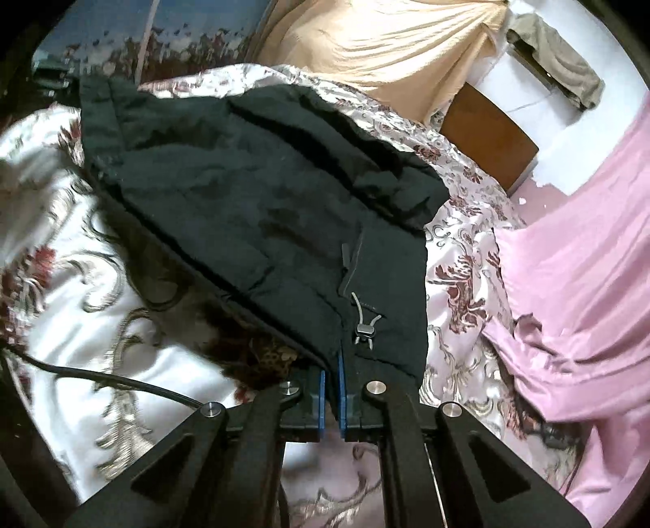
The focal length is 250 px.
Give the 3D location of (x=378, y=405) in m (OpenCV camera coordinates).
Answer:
(0.016, 0.041, 0.071)

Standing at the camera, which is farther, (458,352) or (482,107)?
(482,107)

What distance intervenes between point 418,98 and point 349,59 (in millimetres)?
523

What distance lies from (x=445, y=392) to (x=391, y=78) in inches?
58.14

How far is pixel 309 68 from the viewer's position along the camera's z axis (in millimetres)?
1039

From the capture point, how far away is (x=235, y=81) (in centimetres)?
55.5

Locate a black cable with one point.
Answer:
(122, 380)

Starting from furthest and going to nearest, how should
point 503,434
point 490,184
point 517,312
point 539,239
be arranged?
point 490,184 > point 539,239 > point 517,312 > point 503,434

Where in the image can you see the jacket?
(244, 195)

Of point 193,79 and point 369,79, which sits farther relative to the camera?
point 369,79

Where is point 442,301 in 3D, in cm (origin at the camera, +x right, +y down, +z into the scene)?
(16.1, 3.7, 32.4)

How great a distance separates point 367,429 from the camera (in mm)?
63

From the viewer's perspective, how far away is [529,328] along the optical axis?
0.376 meters

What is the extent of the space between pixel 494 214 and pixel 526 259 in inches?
10.77

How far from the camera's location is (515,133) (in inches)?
45.36

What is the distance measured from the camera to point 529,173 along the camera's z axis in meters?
1.258

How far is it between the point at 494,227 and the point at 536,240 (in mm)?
180

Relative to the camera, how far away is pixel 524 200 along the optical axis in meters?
1.208

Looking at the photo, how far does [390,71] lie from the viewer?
1.033m
